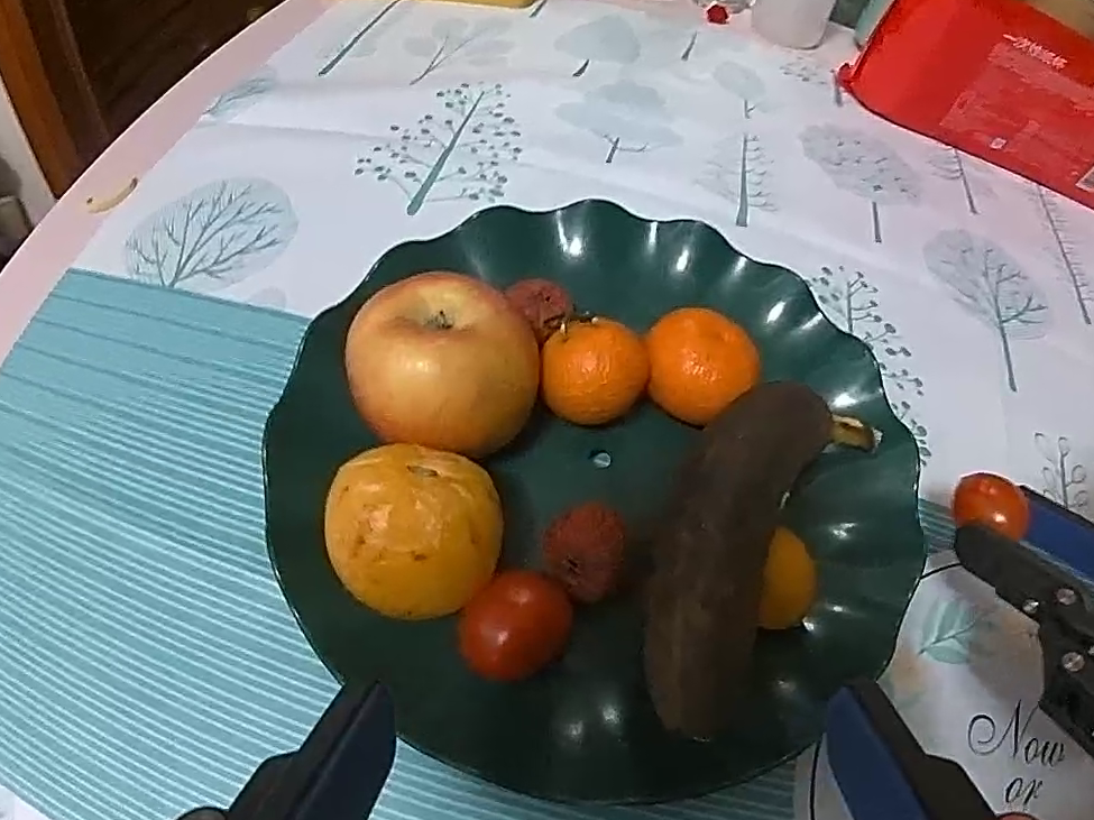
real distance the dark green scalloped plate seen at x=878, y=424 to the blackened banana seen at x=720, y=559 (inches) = 4.8
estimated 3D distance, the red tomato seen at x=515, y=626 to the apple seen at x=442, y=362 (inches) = 3.2
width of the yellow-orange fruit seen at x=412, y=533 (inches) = 2.1
